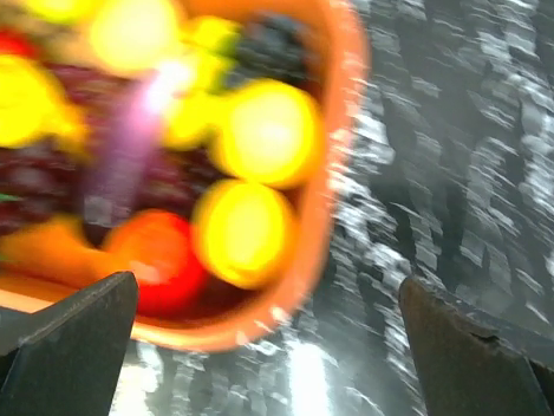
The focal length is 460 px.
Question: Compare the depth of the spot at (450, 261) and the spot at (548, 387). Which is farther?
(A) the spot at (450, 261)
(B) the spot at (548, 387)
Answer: A

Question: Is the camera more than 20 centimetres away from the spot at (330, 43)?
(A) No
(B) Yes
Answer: B

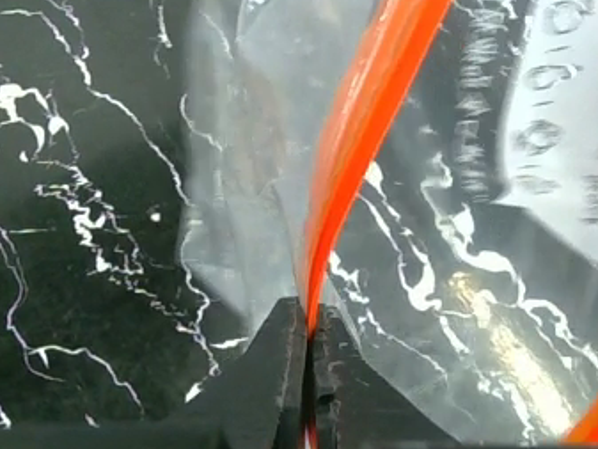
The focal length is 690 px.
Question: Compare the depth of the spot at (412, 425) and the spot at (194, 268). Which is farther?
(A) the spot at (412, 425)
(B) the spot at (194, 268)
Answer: B

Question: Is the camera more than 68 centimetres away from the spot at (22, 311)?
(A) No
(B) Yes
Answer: A

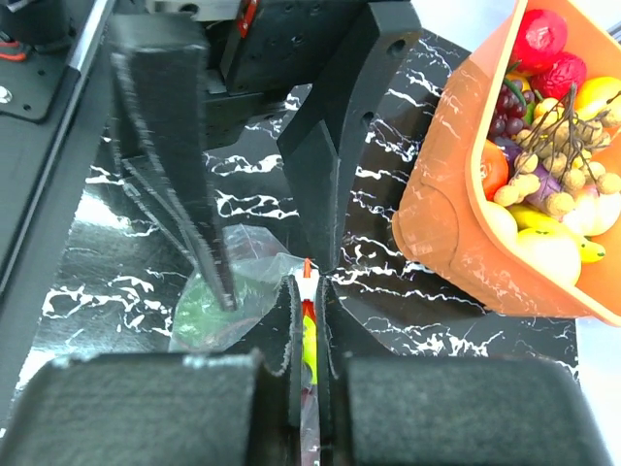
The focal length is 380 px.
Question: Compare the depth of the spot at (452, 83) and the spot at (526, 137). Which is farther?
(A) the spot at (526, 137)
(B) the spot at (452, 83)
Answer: B

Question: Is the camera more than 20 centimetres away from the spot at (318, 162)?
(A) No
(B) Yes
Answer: A

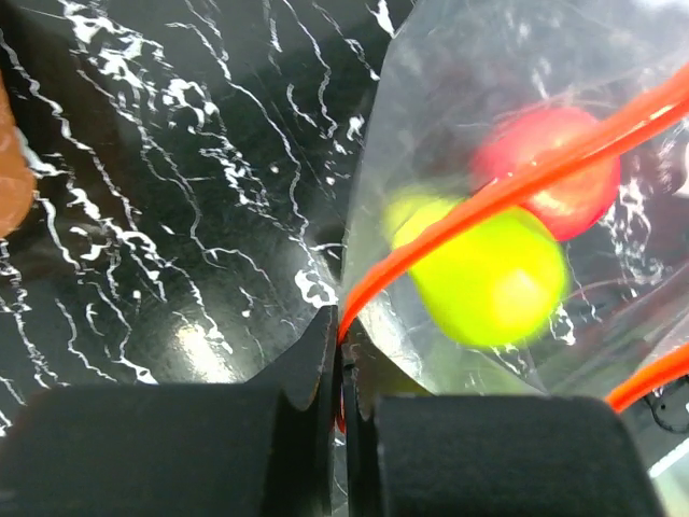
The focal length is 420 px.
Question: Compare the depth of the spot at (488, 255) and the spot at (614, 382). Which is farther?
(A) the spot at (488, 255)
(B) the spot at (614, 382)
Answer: B

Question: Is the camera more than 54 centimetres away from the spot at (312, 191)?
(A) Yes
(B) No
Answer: B

